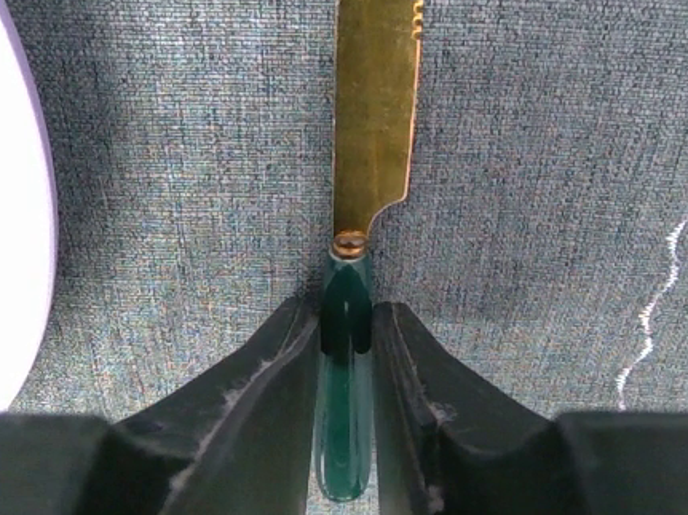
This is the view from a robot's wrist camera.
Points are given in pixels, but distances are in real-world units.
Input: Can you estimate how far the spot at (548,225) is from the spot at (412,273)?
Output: 0.033 m
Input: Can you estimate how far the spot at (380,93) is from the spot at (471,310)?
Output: 0.060 m
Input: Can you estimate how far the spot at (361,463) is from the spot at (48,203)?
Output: 0.100 m
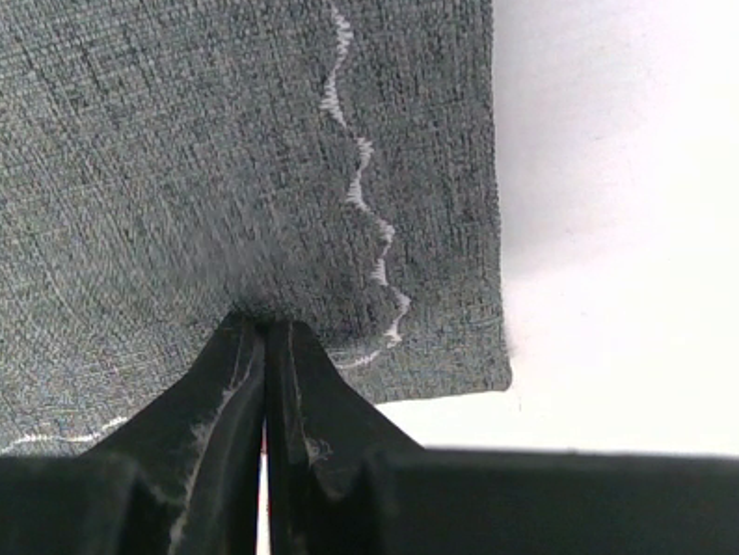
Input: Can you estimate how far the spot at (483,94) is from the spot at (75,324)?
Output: 0.087 m
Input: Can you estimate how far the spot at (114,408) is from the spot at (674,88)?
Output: 0.125 m
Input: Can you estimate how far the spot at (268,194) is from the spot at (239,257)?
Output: 0.015 m
